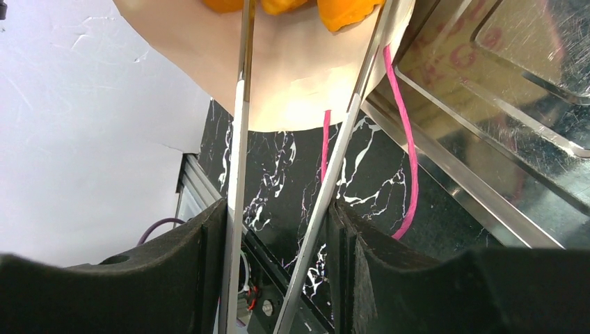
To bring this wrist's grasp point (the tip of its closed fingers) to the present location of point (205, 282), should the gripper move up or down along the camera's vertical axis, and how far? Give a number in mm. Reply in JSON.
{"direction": "down", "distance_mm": 18}

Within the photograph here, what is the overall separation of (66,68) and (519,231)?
607 mm

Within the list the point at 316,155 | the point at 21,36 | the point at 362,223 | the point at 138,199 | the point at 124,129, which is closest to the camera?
the point at 362,223

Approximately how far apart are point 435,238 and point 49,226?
2.149 ft

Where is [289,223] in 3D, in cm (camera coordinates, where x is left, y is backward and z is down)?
(0.7, -37.0, 6.6)

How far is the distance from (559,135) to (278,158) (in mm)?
281

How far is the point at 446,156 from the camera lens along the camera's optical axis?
226 mm

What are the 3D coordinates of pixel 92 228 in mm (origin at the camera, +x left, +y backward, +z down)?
(410, -603, 118)

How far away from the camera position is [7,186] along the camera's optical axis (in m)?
0.493

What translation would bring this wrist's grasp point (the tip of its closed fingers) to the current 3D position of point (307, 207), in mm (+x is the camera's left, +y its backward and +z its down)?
(-23, -197, 26)

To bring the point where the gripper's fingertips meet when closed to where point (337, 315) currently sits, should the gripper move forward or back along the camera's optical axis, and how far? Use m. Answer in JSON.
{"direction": "back", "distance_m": 0.044}

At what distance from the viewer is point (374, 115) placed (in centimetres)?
27.5

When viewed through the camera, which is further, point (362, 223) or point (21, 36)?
point (21, 36)

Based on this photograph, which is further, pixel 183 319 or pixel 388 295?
pixel 183 319

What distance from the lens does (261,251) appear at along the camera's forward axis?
41.9cm

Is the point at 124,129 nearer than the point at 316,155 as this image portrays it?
No

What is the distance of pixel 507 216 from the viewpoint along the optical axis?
194 mm

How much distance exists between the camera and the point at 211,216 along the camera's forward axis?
11.3 cm

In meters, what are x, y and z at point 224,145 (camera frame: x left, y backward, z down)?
(0.121, -0.516, -0.043)

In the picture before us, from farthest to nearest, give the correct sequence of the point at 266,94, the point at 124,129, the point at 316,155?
the point at 124,129
the point at 316,155
the point at 266,94

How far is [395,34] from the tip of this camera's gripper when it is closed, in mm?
120

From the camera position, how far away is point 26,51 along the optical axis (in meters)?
0.435

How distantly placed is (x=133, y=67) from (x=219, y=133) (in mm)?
185

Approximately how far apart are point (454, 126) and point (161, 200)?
610mm

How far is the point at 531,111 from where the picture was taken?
18.6cm

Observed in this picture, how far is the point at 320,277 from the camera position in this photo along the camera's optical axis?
0.325m

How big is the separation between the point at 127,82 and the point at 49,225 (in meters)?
0.306
